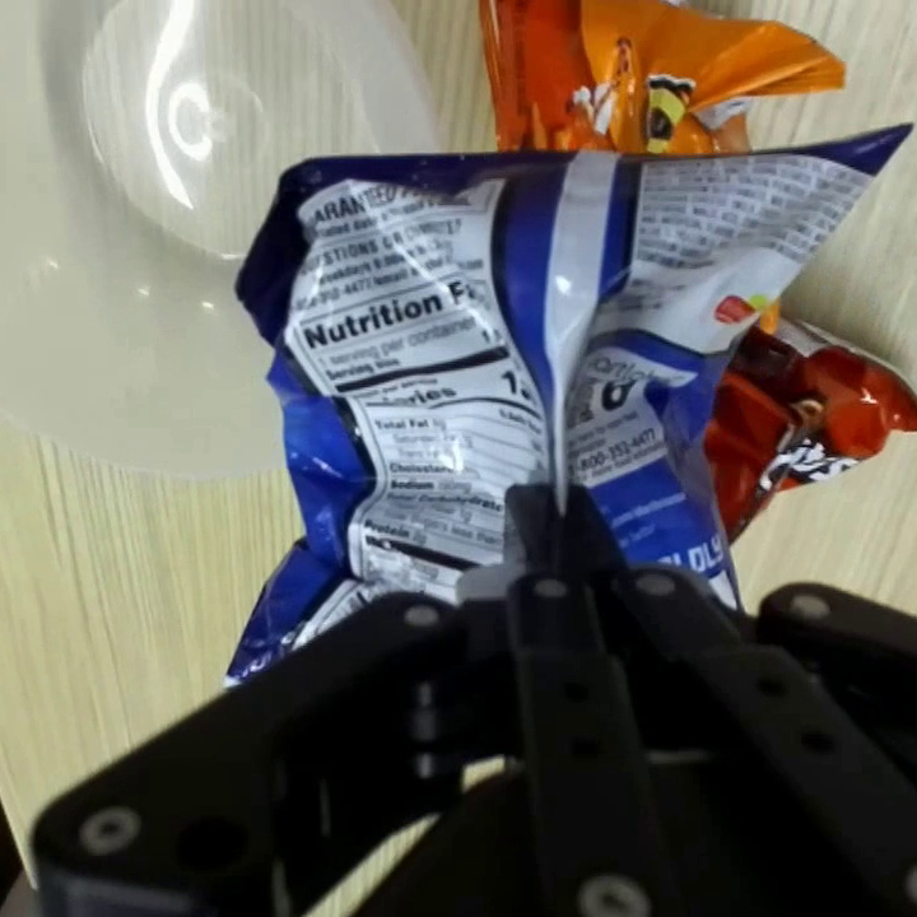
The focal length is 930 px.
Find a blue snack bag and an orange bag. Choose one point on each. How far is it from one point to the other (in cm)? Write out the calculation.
Blue snack bag: pixel (506, 301), depth ≈ 15.3 cm
Orange bag: pixel (608, 68), depth ≈ 26.9 cm
Offset in the image plane ≈ 9.7 cm
Depth offset = 26.9 − 15.3 = 11.6 cm
Straight-line distance = √(offset in the image plane² + depth offset²) = √(9.7² + 11.6²) = 15.1 cm
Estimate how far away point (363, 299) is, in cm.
16.4
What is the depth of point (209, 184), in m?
0.365
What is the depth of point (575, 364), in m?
0.154
